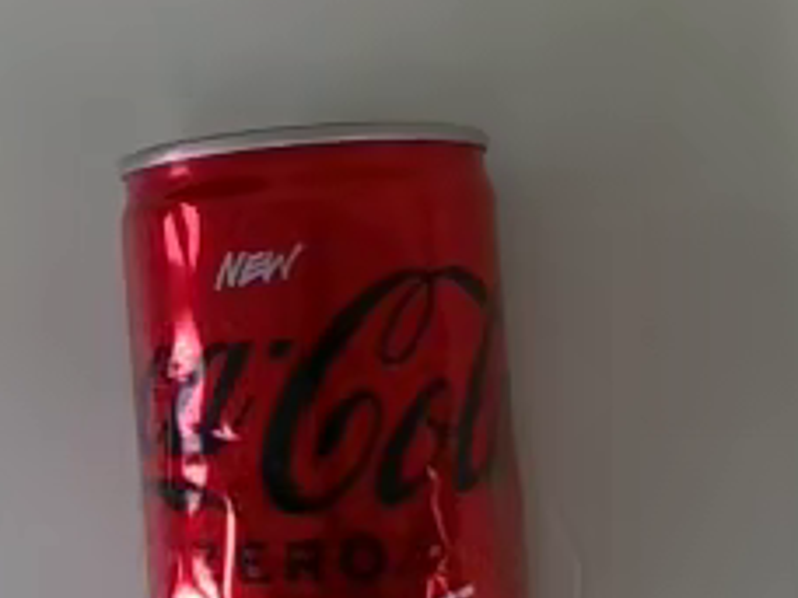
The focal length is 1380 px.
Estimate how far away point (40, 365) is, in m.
0.236
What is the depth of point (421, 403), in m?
0.172
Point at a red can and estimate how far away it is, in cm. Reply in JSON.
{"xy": [334, 543], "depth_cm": 16.7}
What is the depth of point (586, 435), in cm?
21.2
